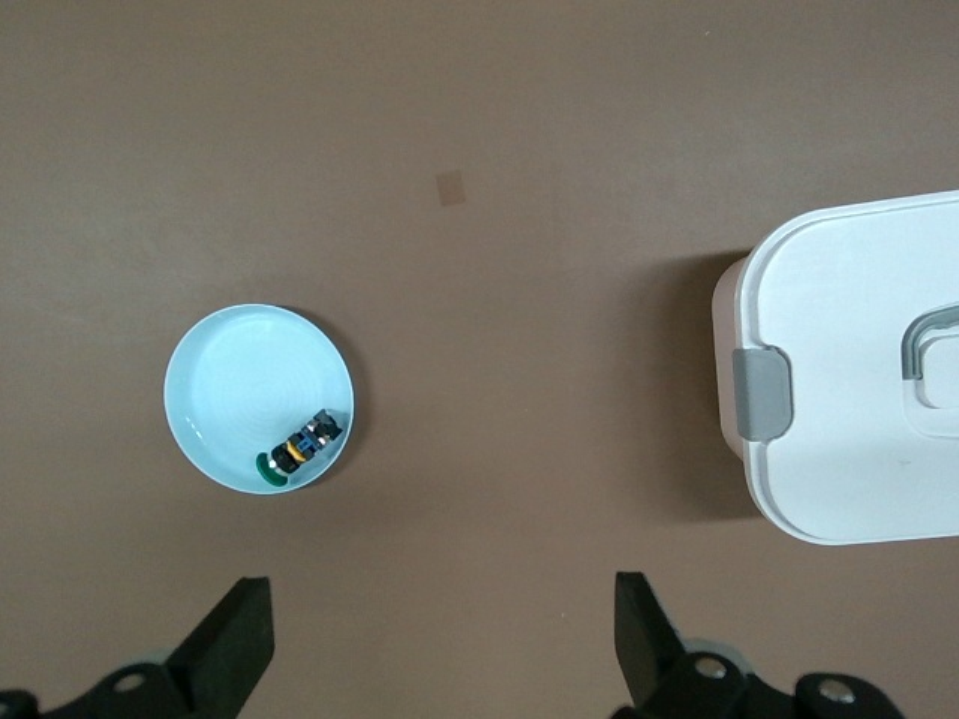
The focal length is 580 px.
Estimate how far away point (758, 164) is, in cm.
52.3
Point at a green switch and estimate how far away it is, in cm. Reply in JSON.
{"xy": [304, 447], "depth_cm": 53.6}
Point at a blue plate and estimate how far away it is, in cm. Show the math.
Position in the image: (233, 397)
Opposite edges: (259, 304), (259, 495)
Size in the image = 495 - 304 = 191 px
Actual size ~ 18.5 cm
Distance from the camera = focal length * actual size / size in the image = 580 * 18.5 / 191 = 56.2 cm
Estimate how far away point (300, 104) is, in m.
0.536
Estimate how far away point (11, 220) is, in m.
0.562
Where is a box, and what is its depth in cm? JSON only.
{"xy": [854, 390], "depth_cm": 39.3}
